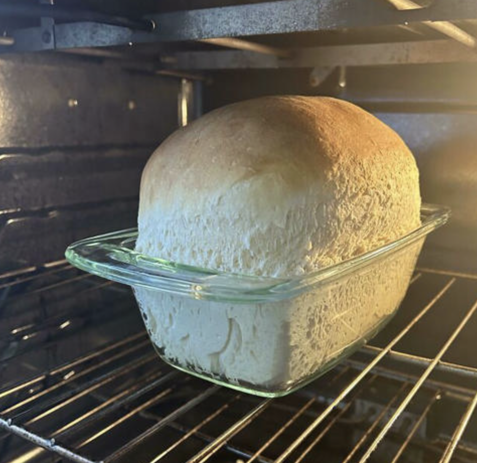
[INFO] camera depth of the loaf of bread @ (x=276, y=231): 19.4 in
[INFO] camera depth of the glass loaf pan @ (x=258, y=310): 19.4 in
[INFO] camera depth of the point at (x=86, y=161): 25.6 in
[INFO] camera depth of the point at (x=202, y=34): 19.9 in
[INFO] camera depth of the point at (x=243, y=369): 20.4 in
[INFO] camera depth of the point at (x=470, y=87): 25.8 in
